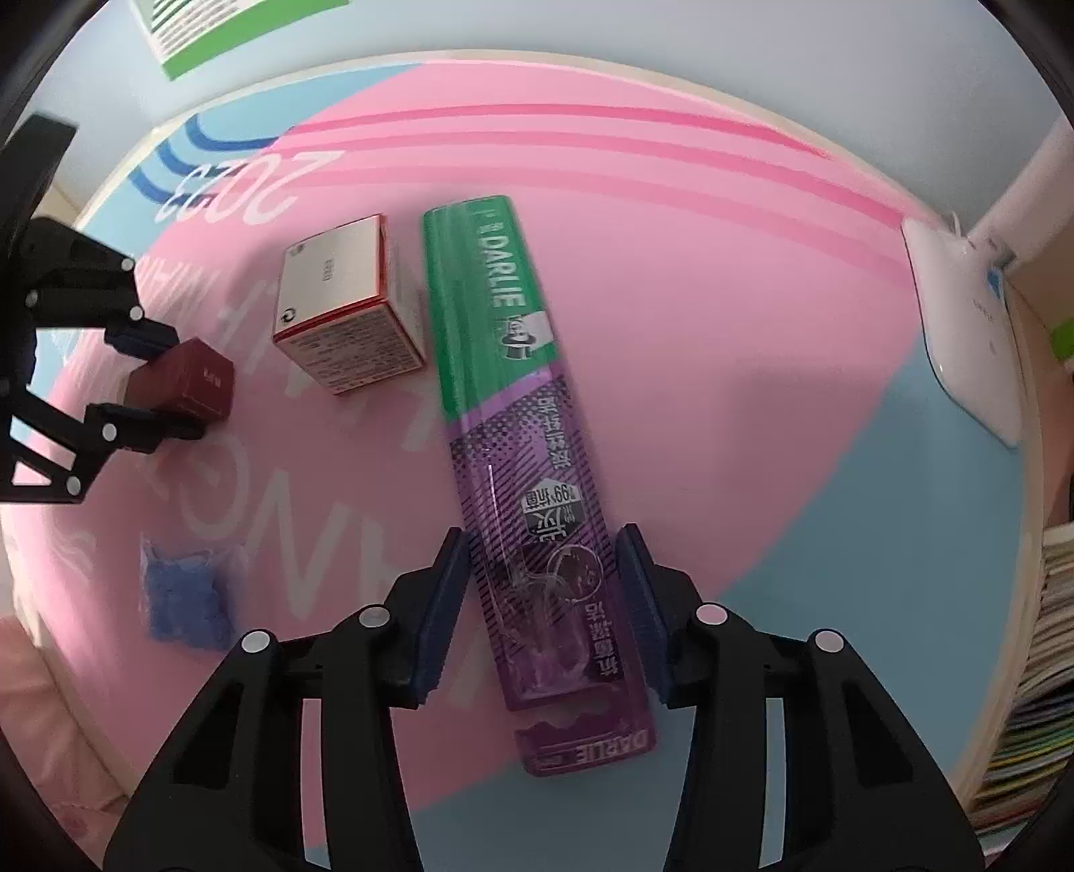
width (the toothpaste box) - 4.2 centimetres
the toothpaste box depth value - 13.3 centimetres
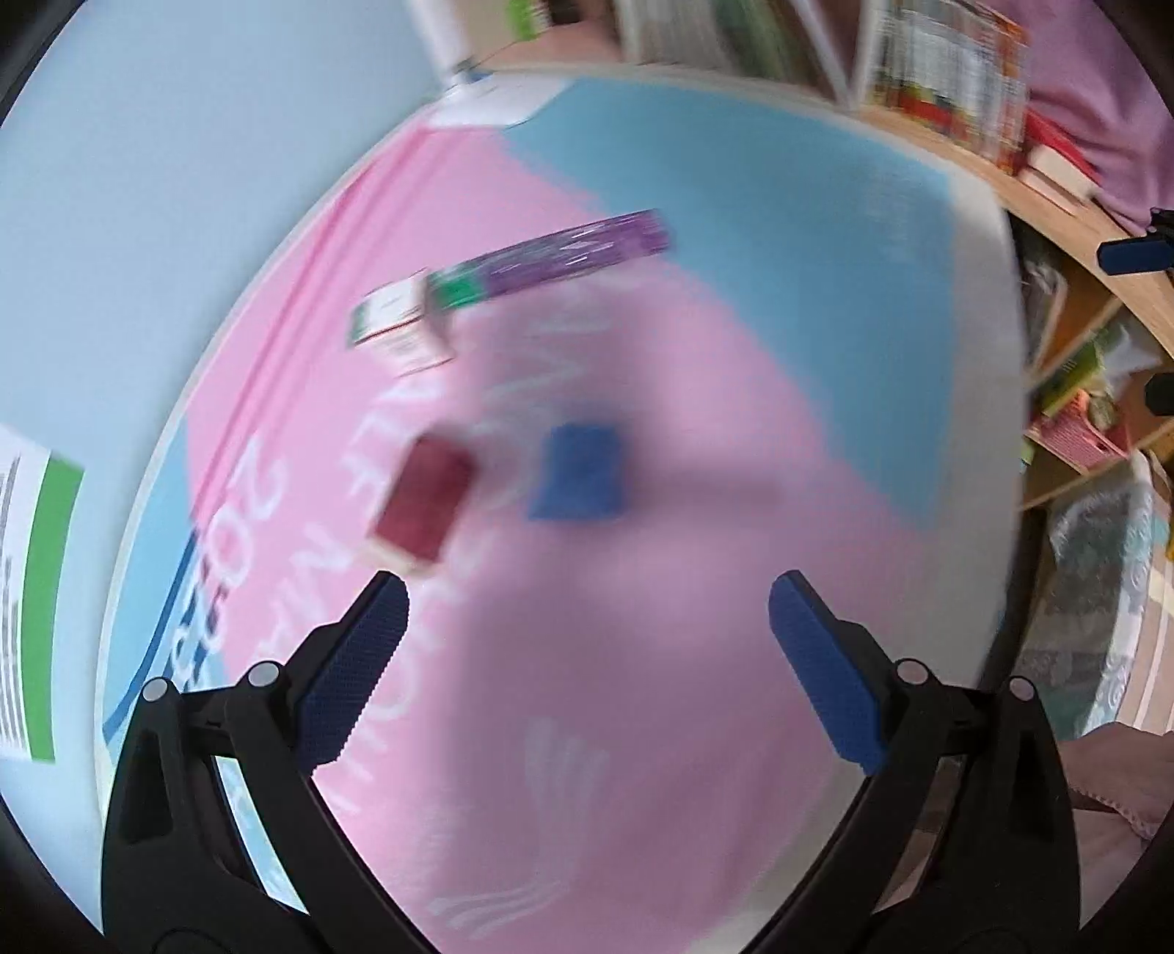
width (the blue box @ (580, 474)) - 3.5 centimetres
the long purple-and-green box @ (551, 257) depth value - 25.3 centimetres
